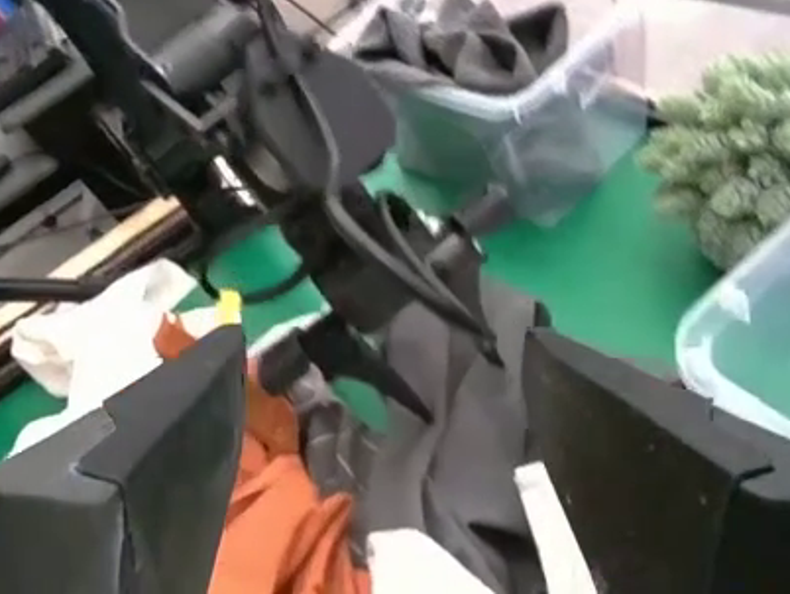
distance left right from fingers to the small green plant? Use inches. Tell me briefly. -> About 9.8in right, I think.
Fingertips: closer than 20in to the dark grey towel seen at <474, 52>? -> Yes
